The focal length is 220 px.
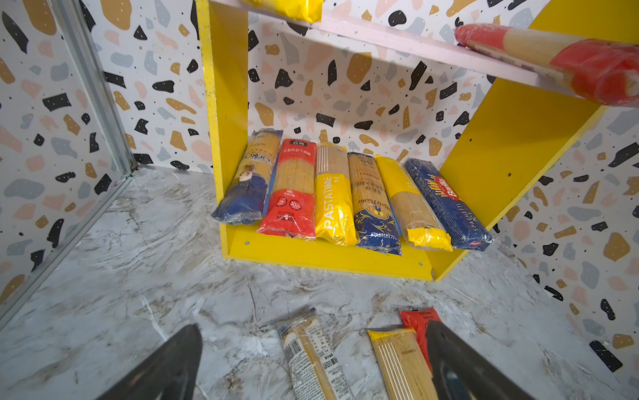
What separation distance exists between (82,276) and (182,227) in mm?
172

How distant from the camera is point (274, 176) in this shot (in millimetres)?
440

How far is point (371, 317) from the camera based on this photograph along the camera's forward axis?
451 mm

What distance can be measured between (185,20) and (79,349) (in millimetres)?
566

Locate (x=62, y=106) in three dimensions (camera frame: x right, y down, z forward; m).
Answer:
(-0.505, -0.196, 0.447)

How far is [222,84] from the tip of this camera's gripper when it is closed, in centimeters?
30.4

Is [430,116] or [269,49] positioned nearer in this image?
[269,49]

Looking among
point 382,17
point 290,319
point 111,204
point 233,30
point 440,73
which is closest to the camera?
point 233,30

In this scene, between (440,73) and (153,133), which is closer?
(440,73)

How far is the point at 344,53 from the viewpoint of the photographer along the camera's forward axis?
512mm

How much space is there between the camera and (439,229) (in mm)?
397

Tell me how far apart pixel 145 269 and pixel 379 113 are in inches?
24.82

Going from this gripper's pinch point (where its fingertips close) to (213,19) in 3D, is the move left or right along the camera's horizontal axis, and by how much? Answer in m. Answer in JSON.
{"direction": "left", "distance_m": 0.107}

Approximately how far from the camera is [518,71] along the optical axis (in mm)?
262

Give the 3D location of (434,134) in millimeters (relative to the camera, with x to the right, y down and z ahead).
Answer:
(347, -207, 653)

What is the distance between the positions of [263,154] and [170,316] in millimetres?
313

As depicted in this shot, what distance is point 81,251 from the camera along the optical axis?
422 mm

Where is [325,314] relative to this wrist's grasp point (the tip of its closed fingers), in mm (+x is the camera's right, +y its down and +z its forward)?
(21, 137, 341)

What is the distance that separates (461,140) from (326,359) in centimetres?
51.8

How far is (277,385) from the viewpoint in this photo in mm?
344

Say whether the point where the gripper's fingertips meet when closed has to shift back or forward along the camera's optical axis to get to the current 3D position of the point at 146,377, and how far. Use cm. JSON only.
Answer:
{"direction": "back", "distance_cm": 2.9}

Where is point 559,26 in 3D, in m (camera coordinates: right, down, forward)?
(0.380, -0.268, 0.350)

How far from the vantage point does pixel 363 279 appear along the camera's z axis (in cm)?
51.1

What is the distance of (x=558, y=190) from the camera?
65.5cm

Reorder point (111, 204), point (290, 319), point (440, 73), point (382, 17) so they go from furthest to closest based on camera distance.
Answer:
1. point (440, 73)
2. point (111, 204)
3. point (382, 17)
4. point (290, 319)

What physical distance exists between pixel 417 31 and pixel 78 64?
0.717 metres

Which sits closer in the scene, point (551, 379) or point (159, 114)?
point (551, 379)
